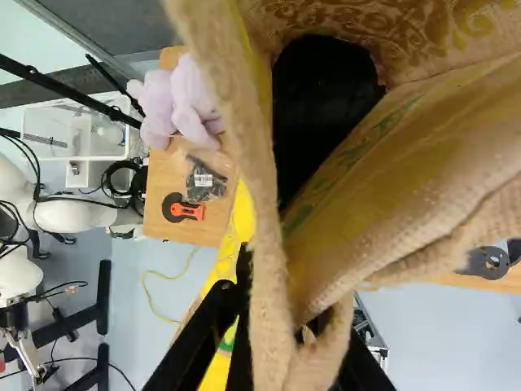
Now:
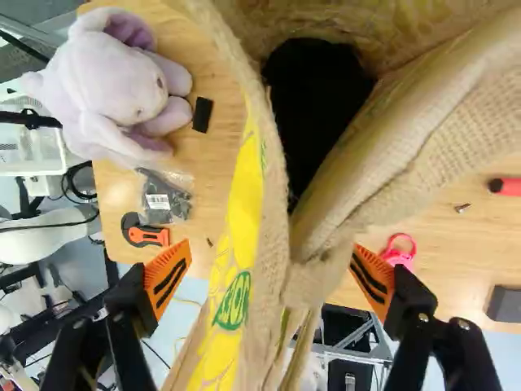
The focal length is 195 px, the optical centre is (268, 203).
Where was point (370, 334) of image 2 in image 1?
[366, 332]
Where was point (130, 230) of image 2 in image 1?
[172, 206]
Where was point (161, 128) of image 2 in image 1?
[217, 128]
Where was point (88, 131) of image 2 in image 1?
[179, 117]
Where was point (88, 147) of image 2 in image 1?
[157, 138]
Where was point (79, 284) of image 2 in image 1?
[63, 300]
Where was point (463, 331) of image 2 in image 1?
on the gripper
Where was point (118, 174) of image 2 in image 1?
[170, 162]
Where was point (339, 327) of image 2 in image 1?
hidden
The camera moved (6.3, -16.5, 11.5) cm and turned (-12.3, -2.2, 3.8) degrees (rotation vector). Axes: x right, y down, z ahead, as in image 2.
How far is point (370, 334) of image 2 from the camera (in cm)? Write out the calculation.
Same point in image 1: (366, 332)
Lens distortion: small
Without the rotation = (366, 332) rotated by (12.3, 2.2, -3.8) degrees = (371, 274)
Disparity in y = 274 - 334 = -60 px
Pixels from centre = 274 - 203 = 71 px
Depth = (focal length × move down - pixels from centre × move ahead) / disparity = (195 × (-16.5) - 71 × 11.5) / (-60) = (-3217.5 - 816.5) / (-60) = -4034 / (-60) = 67.2 cm
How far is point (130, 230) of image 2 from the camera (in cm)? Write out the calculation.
Same point in image 1: (172, 206)
Lens distortion: small
Without the rotation = (172, 206) rotated by (12.3, 2.2, -3.8) degrees = (179, 170)
Disparity in y = 170 - 230 = -60 px
Pixels from centre = 170 - 203 = -33 px
Depth = (focal length × move down - pixels from centre × move ahead) / disparity = (195 × (-16.5) - (-33) × 11.5) / (-60) = (-3217.5 - (-379.5)) / (-60) = -2838 / (-60) = 47.3 cm
